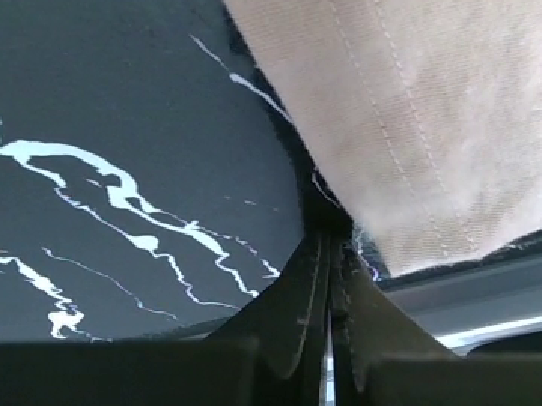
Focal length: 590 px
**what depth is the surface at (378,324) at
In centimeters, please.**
9.1 cm.

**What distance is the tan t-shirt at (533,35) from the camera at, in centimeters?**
9.4 cm.

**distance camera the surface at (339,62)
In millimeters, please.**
102 mm.

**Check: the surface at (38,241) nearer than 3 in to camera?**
No.

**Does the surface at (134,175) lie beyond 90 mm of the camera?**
Yes.

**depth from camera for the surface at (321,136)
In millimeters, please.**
116 mm.

